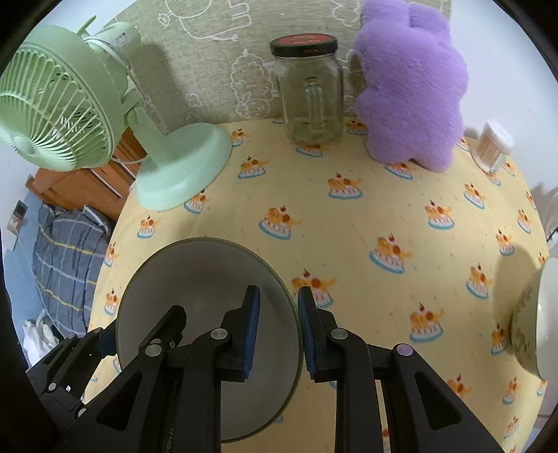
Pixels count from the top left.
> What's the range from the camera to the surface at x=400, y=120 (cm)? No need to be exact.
17 centimeters.
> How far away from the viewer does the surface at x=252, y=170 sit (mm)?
Approximately 259 millimeters.
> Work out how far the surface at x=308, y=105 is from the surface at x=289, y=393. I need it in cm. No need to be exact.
Roughly 24 centimeters.
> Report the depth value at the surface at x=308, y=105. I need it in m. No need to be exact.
Approximately 0.19 meters.
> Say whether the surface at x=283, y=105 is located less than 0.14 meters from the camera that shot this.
no
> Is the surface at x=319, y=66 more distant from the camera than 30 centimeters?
no
